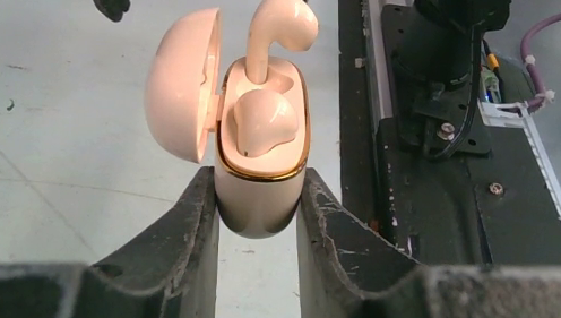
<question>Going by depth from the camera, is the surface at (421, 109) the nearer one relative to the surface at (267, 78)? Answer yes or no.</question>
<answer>No</answer>
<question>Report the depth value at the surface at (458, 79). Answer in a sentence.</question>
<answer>I'd say 399 mm.</answer>
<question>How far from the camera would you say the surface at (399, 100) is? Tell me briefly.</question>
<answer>Depth: 396 mm.</answer>
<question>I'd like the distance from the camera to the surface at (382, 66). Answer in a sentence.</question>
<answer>I'd estimate 437 mm.</answer>
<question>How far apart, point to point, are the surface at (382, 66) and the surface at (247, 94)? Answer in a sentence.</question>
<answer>My estimate is 347 mm.</answer>
